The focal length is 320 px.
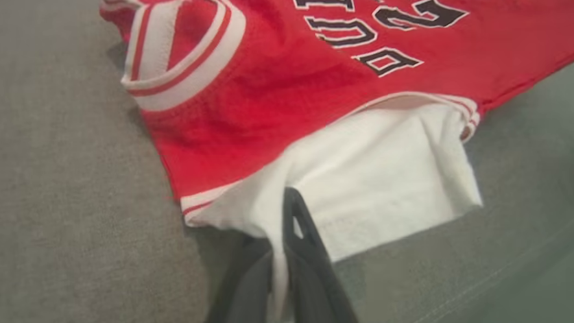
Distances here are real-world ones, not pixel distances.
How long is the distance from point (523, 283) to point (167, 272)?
0.26 meters

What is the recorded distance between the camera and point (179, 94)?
6.88 inches

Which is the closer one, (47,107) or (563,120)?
(47,107)

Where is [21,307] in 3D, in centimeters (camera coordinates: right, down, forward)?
(-11.5, 6.3, 13.0)

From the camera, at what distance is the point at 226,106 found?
0.18 m

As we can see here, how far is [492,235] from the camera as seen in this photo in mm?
251

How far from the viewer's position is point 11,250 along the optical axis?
139 mm

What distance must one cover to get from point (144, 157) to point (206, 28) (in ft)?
0.26

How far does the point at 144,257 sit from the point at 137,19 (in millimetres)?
127

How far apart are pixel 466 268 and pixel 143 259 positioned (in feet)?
0.71

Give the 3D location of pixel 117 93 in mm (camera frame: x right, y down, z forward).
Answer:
(-106, -43, 199)

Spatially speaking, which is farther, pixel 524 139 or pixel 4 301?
pixel 524 139

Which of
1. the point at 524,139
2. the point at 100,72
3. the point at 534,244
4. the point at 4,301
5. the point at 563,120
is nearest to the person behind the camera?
the point at 4,301

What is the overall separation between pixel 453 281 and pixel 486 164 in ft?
0.41

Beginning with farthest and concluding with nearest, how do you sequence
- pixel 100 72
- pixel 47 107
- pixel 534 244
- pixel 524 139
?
pixel 524 139
pixel 534 244
pixel 100 72
pixel 47 107

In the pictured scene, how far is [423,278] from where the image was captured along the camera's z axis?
0.21m

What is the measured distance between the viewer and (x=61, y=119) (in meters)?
0.18

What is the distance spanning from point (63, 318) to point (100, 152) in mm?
85

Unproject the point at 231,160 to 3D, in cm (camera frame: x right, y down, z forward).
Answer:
(-3.2, -0.1, 18.2)

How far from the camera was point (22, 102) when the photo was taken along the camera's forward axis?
6.92 inches

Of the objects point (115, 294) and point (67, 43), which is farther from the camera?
point (67, 43)

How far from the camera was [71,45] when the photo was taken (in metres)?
0.21

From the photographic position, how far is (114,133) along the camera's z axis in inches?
7.20
